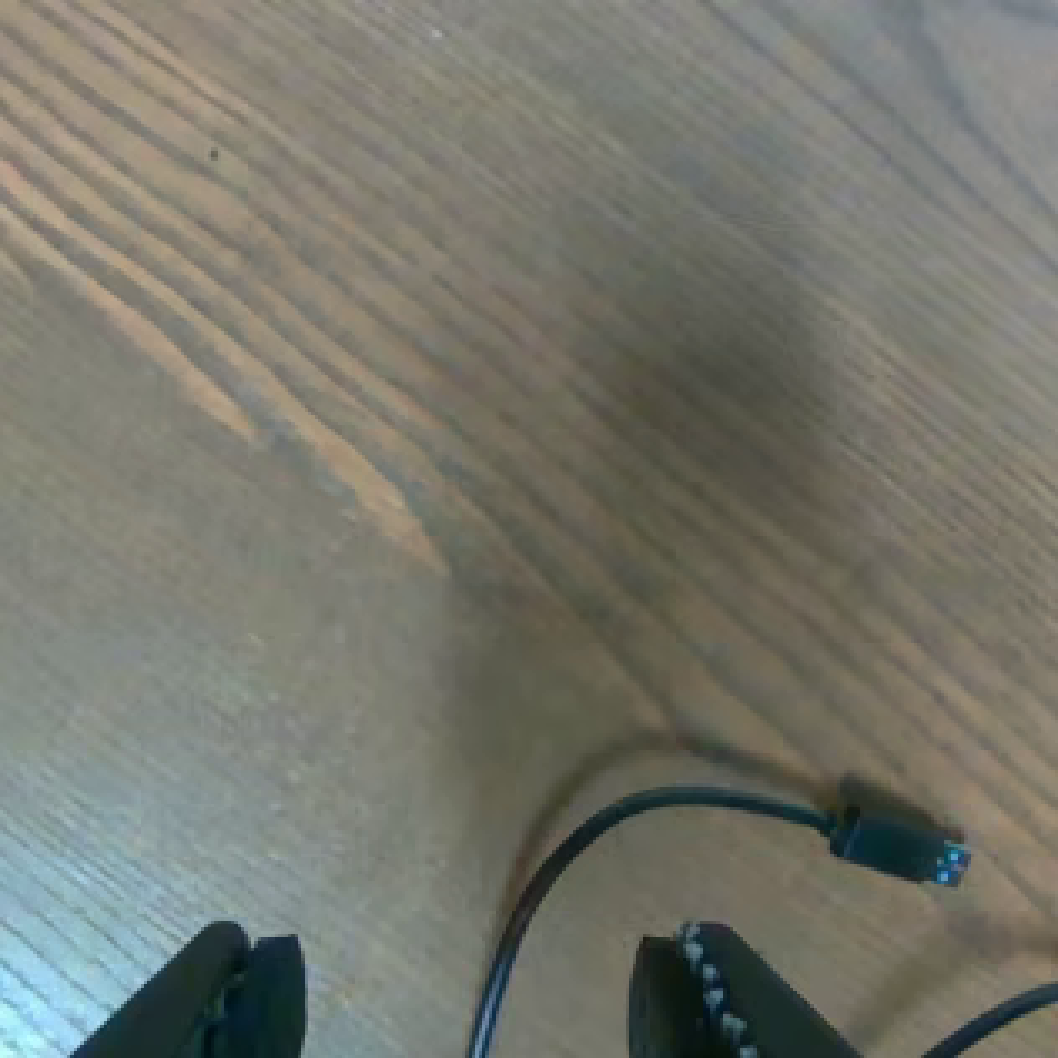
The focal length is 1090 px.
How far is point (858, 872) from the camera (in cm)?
29.0
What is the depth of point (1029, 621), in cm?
31.3
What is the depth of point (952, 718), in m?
0.303
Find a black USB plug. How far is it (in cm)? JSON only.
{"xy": [888, 838], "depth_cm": 29.0}
